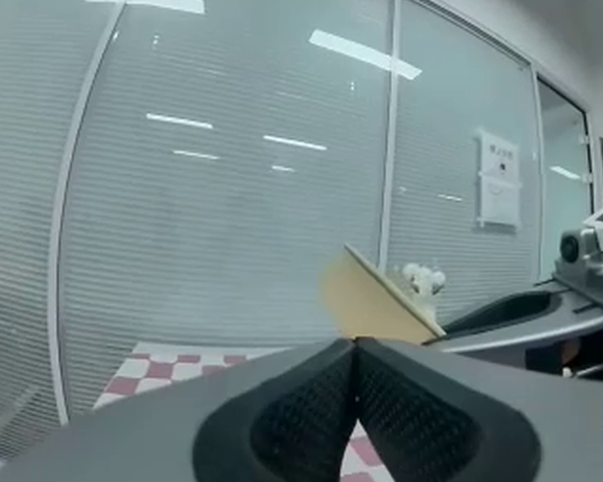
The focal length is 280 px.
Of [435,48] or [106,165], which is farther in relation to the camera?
[435,48]

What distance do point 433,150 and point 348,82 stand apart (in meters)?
0.464

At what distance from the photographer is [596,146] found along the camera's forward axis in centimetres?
148.4

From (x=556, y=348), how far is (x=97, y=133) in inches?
43.19

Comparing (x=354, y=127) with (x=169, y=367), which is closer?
(x=169, y=367)

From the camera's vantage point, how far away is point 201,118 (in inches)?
33.91

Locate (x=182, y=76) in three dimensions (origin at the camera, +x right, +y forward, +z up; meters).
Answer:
(-0.413, 0.833, 0.526)

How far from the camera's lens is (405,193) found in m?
1.056

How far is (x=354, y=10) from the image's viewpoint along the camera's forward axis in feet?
3.139

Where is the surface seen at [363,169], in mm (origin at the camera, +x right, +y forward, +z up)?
(226, 1004, 262)

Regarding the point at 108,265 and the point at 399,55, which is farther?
the point at 399,55

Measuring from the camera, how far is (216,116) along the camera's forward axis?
34.34 inches

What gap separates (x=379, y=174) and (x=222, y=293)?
689 millimetres

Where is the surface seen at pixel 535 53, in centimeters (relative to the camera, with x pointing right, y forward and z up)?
(154.8, 125.5, 122.4)

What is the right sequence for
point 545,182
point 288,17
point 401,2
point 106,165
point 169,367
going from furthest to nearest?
point 545,182 > point 401,2 > point 288,17 > point 106,165 > point 169,367

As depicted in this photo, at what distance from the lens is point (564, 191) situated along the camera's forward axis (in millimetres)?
1415

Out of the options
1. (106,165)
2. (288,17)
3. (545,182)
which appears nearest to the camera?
(106,165)

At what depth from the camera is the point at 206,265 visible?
90.0 cm

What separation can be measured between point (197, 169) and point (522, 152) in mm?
1600

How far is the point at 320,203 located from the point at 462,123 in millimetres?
801

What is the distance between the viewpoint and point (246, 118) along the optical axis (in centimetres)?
89.6

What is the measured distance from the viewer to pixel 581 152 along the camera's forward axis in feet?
4.870

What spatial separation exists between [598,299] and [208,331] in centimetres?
95.7
